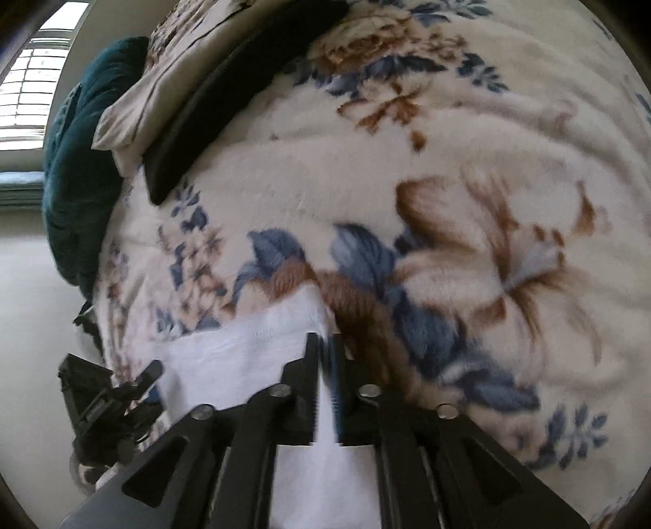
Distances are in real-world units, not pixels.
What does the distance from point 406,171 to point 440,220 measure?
1.43 inches

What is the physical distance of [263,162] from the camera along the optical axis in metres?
0.19

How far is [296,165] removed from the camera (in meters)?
0.17

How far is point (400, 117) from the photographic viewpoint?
13.6 cm

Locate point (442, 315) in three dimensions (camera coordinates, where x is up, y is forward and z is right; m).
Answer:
(-0.021, 0.130, 0.065)

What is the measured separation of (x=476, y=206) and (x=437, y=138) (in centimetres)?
4.8

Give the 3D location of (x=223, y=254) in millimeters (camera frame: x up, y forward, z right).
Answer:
(21, 215, -93)

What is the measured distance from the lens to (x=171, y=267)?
0.874 feet

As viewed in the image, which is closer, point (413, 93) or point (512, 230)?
point (512, 230)

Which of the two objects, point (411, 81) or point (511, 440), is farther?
point (411, 81)

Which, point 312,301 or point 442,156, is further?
point 312,301

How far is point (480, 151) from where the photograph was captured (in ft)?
0.36

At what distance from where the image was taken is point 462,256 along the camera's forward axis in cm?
12.3

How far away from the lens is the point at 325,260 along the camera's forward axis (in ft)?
0.54

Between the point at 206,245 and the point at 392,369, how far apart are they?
0.20 metres

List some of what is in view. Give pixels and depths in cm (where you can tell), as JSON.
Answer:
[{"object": "teal cushion", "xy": [86, 154]}, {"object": "window", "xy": [33, 81]}, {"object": "white garment", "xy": [244, 350], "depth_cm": 18.7}, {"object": "floral blanket", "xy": [407, 182], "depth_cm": 13.6}]

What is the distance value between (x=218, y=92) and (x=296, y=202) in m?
0.16

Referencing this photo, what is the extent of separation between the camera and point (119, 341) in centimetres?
44.1
